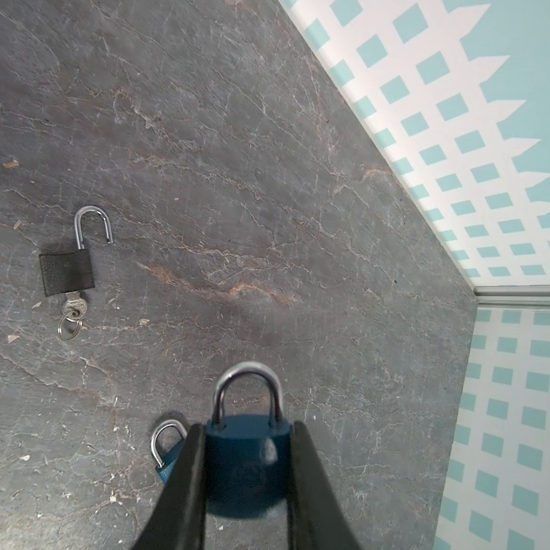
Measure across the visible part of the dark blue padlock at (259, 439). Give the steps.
True span ≈ 2.2 cm
Edge pixels: (206, 439), (289, 440)
Apparent span = √((289 - 206)² + (440 - 439)²) = 83 px
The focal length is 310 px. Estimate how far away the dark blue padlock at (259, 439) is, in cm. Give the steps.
Depth = focal length × true span / apparent span = 310 × 2.2 / 83 = 8.2 cm
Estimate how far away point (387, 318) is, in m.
0.458
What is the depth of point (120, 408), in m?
0.246
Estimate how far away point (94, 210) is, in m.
0.241
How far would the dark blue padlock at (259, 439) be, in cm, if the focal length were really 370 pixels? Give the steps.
Depth = focal length × true span / apparent span = 370 × 2.2 / 83 = 9.8 cm
